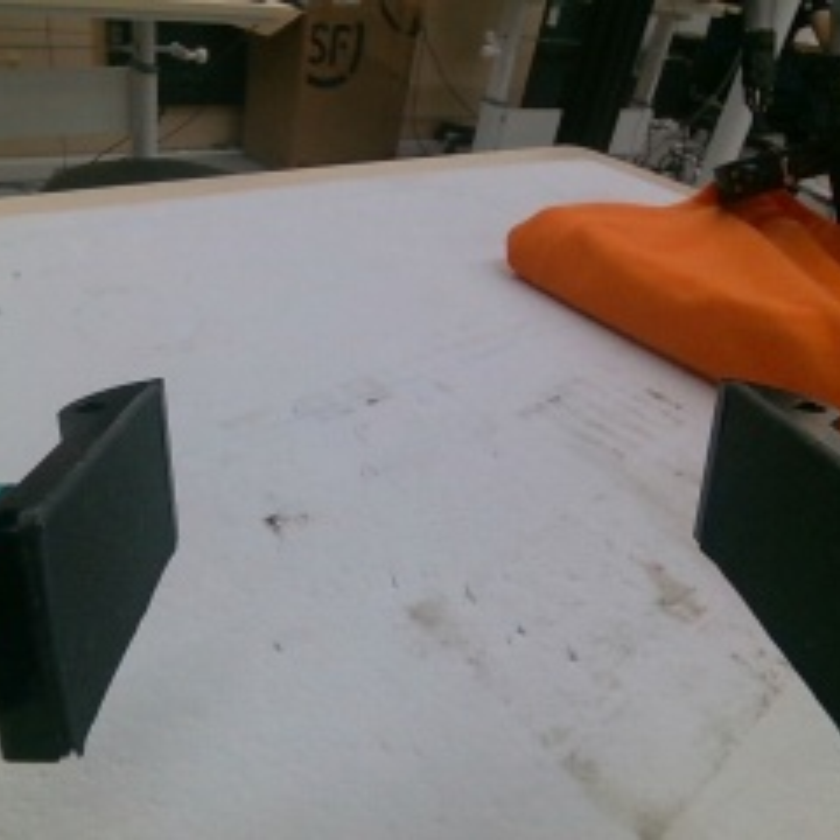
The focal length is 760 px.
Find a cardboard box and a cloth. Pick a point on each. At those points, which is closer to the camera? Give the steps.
Cardboard box: at (330, 68), depth: about 252.6 cm
Cloth: at (754, 288), depth: about 33.5 cm
Comparison: 33.5 < 252.6
Answer: cloth
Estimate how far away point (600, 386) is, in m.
0.316
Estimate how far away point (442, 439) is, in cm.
26.7
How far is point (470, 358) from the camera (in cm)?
31.9
